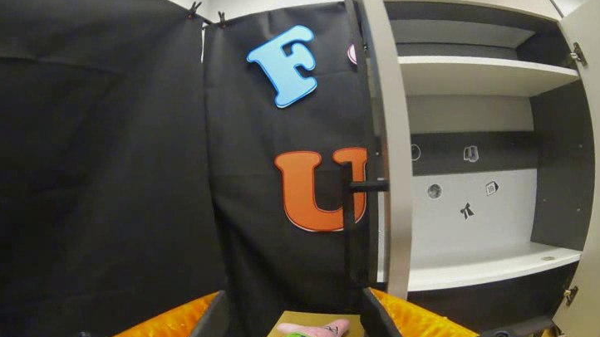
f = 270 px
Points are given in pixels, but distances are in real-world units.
- Calculate the distance from the point at [254, 124] to the point at [336, 283]. A rough figure will do.
- 65 cm.
- Calculate the distance from the point at [214, 72] to the point at [269, 244]. A rough figure will do.
- 72 cm.
- Calculate the distance from the point at [437, 130] to the point at [109, 217]. A rough figure will do.
- 89 cm.
